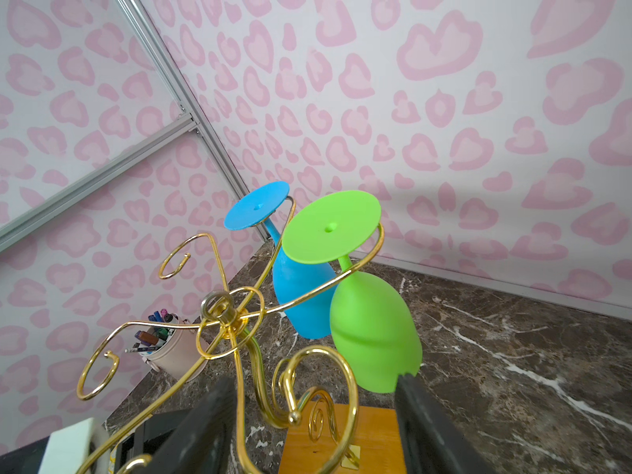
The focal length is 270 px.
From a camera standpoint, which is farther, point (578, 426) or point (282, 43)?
point (282, 43)

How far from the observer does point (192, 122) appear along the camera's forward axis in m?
0.69

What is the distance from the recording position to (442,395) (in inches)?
15.34

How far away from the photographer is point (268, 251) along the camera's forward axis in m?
0.83

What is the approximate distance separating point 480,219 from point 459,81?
0.690 feet

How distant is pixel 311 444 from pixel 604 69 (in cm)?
54.8

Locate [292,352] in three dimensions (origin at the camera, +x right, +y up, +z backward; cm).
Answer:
(-4.9, -22.0, -53.7)

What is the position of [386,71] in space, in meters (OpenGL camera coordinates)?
(0.103, 0.226, -0.390)

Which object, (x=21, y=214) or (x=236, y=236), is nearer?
(x=21, y=214)

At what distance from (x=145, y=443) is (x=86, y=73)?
0.68 meters

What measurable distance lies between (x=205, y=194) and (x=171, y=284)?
25.8cm

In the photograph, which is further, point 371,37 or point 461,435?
point 371,37

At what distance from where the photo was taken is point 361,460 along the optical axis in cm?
35.4

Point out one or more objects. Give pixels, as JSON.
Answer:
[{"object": "hanging green glass", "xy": [371, 332]}]

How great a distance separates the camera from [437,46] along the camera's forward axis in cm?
33.7

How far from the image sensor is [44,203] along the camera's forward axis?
19.64 inches

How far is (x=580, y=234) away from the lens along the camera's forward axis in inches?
14.78

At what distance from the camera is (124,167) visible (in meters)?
0.59
